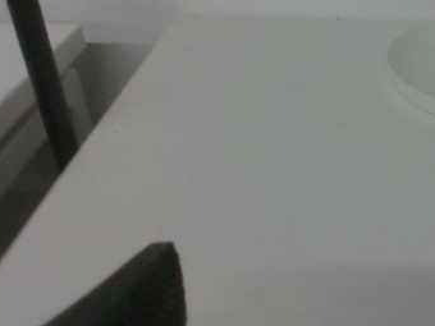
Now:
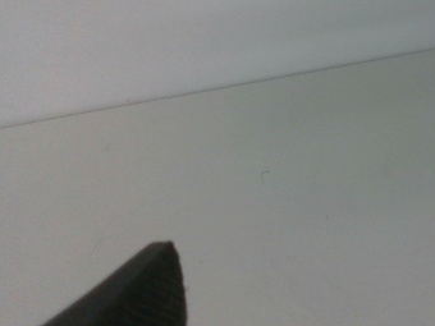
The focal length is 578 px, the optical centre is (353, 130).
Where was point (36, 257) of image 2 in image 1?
[220, 79]
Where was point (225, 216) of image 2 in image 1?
[404, 80]
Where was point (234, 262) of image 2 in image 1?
[409, 108]
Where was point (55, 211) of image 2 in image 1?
[245, 57]
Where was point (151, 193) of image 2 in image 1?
[334, 59]
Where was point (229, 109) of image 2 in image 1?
[418, 23]
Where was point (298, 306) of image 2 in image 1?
out of view
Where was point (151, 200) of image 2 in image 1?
[333, 62]
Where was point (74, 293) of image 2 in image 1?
[249, 103]
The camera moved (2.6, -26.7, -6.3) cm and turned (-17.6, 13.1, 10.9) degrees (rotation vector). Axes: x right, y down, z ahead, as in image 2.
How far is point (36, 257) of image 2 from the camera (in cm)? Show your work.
Match in image 1: (220, 79)
Lens distortion: small
Corrected for the turn = (220, 79) rotated by (17.6, -13.1, -10.9) degrees = (26, -79)
Shift in y = -79 - 257 = -336 px
Pixels from centre = -79 - 130 = -209 px
Depth = (focal length · move down - pixels from centre · move ahead) / shift = (578 · (-26.7) - (-209) · (-6.3)) / (-336) = (-15432.6 - 1316.7) / (-336) = -16749.3 / (-336) = 49.8 cm
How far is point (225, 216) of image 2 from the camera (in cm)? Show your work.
Match in image 1: (404, 80)
Lens distortion: small
Corrected for the turn = (404, 80) rotated by (17.6, -13.1, -10.9) degrees = (240, -107)
Shift in y = -107 - 216 = -323 px
Pixels from centre = -107 - 130 = -237 px
Depth = (focal length · move down - pixels from centre · move ahead) / shift = (578 · (-26.7) - (-237) · (-6.3)) / (-323) = (-15432.6 - 1493.1) / (-323) = -16925.7 / (-323) = 52.4 cm
